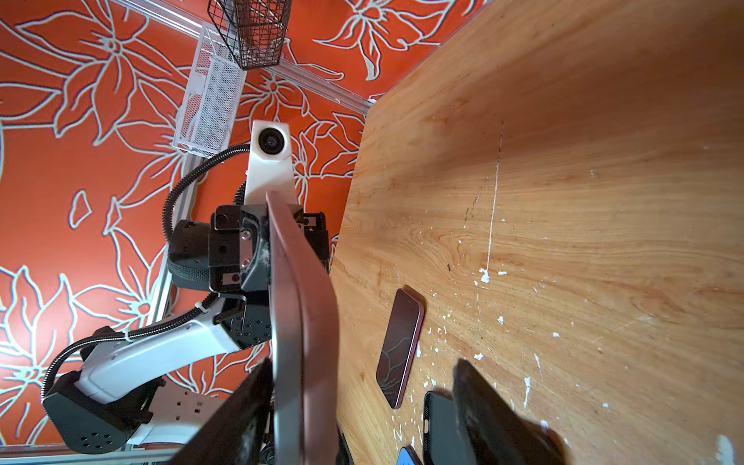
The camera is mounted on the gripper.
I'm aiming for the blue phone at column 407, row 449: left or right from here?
Right!
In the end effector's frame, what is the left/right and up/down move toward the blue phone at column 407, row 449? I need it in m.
It's 0.057m to the right and 0.295m down.
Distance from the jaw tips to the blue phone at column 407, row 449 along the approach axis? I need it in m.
It's 0.111m.
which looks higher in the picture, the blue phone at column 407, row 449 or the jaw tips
In the picture, the jaw tips appear higher than the blue phone at column 407, row 449.
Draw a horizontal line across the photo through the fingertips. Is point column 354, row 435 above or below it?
In the photo, point column 354, row 435 is below the fingertips.
